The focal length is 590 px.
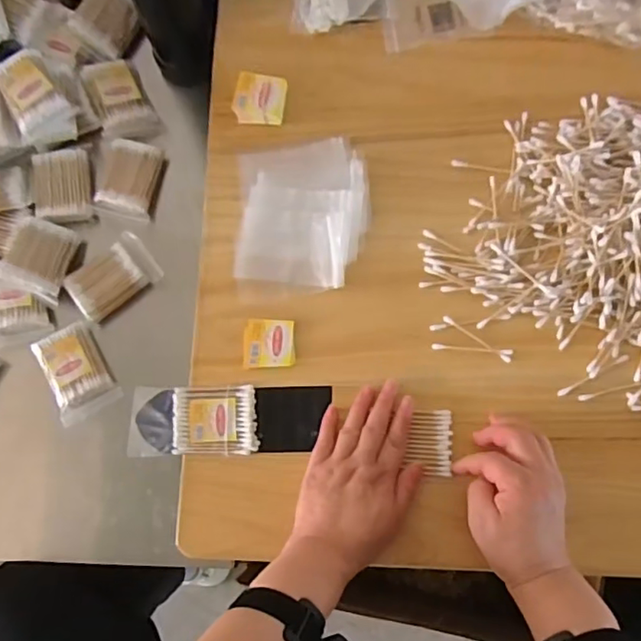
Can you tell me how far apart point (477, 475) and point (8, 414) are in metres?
0.487

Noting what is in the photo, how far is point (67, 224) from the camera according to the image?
672 millimetres

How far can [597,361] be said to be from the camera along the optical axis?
0.520 m

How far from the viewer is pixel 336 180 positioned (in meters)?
0.598

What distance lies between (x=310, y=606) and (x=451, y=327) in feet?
0.915

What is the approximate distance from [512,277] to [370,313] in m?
0.132

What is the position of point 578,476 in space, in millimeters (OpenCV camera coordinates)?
(237, 143, 511)

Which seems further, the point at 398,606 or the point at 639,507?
the point at 398,606

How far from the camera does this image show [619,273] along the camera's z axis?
0.533 meters

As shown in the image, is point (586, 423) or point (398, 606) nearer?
point (586, 423)

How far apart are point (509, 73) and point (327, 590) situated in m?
0.514

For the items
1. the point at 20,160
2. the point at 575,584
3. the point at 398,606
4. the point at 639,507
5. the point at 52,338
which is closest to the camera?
the point at 575,584

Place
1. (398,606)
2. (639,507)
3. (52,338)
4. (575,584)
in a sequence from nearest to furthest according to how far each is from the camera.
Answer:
(575,584) < (639,507) < (52,338) < (398,606)

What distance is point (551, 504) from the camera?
426 mm

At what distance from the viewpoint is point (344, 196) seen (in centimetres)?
58.9

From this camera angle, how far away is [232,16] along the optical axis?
2.195 ft

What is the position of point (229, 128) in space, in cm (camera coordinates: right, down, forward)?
(-8.6, -17.8, 63.8)

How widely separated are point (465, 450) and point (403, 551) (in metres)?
0.106

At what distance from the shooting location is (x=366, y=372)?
21.38 inches

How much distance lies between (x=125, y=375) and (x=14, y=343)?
11.2cm

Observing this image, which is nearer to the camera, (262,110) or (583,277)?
(583,277)

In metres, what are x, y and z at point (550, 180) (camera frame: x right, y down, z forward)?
(0.212, -0.121, 0.573)

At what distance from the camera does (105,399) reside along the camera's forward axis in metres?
0.599
